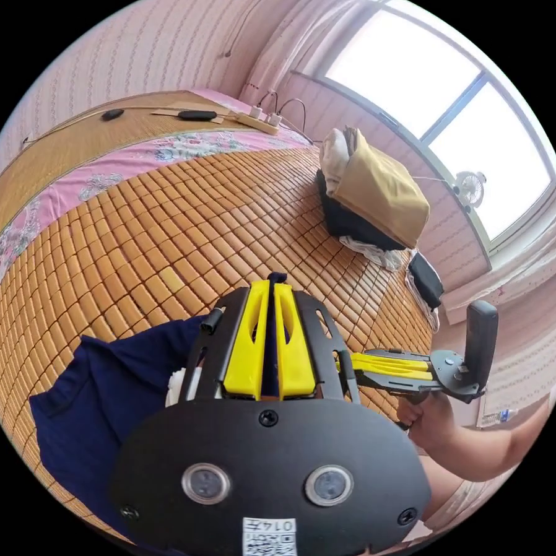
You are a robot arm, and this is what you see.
- From the camera's point of view, is the spot at pixel x=312, y=241 or the spot at pixel x=203, y=197 farther away? Tell me briefly.
- The spot at pixel x=312, y=241 is the farther one.
- For this image, determine the depth of the spot at pixel x=150, y=371. Give it in centimetres. Tell me briefly.
- It's about 13.6 cm away.
- The spot at pixel x=374, y=395 nearer to the lens than the spot at pixel x=305, y=207? Return a boolean.
- True
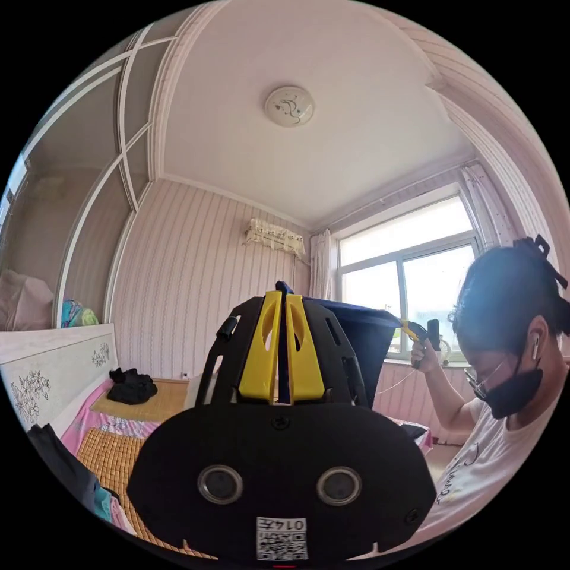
- From the camera's point of view, is the spot at pixel x=332, y=229 or the spot at pixel x=240, y=233 farther away? Tell me briefly.
- The spot at pixel x=332, y=229 is the farther one.
- For this image, determine the depth of the spot at pixel x=417, y=262. Give it in centimetres. Tell me briefly.
- It's about 160.3 cm away.
- The spot at pixel x=237, y=166 nearer to the lens than the spot at pixel x=313, y=196? Return a boolean.
- True
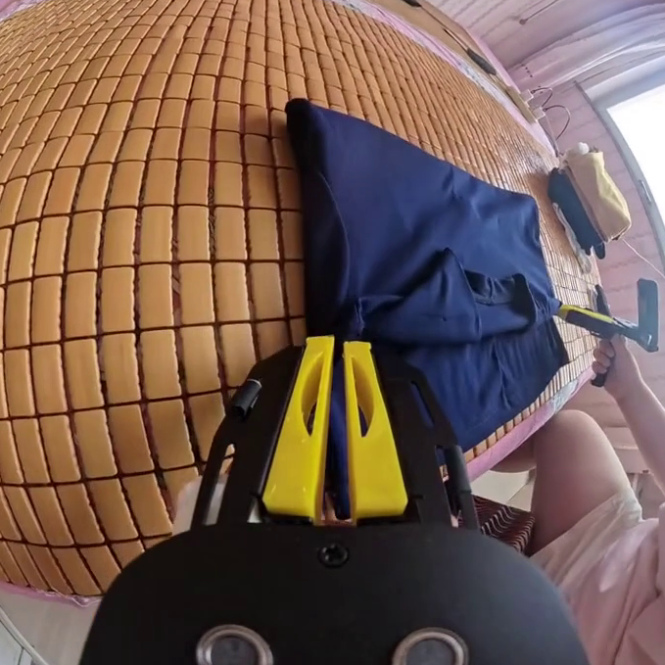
- From the camera's point of view, is the spot at pixel x=281, y=428 or the spot at pixel x=404, y=369 farther away? Tell me briefly.
- The spot at pixel x=404, y=369 is the farther one.
- For this image, determine the depth of the spot at pixel x=422, y=262. Give it in centimetres. Tell me briefly.
- It's about 21.3 cm away.
- The spot at pixel x=408, y=225 nearer to the lens than the spot at pixel x=389, y=435? Return a boolean.
- False
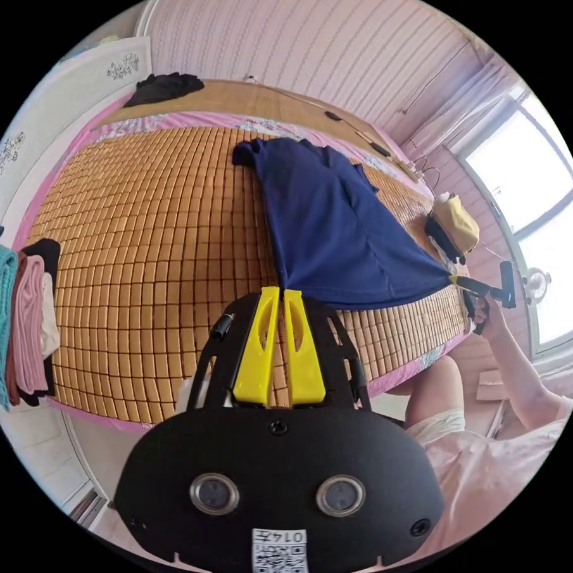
- From the camera's point of view, is the spot at pixel x=149, y=274 or the spot at pixel x=186, y=142 farther away? Tell me briefly.
- The spot at pixel x=186, y=142 is the farther one.
- For this image, determine the depth of the spot at pixel x=145, y=292. Give it in centimetres. Tell me briefly.
- It's about 22.8 cm away.
- The spot at pixel x=354, y=152 nearer to the lens than the spot at pixel x=147, y=405? Return a boolean.
- False
